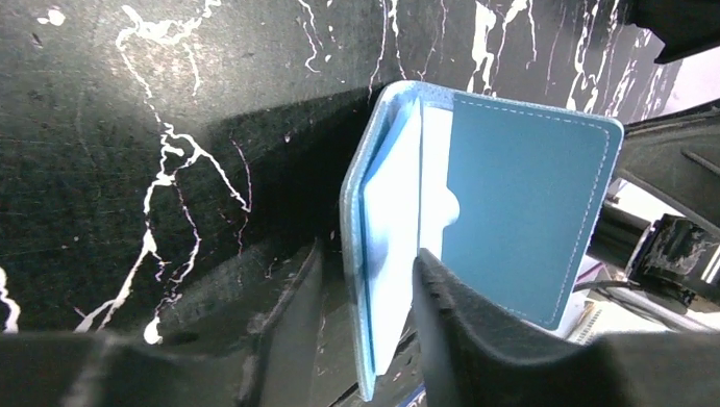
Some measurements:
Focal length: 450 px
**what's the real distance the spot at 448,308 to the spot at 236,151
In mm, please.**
80 millimeters

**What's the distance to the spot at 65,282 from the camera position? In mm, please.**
115 millimeters

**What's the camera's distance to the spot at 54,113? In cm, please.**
9.8 centimeters

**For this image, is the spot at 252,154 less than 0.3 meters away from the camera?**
Yes

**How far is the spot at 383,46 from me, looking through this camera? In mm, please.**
163 millimeters

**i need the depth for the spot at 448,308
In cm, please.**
9.1 centimeters

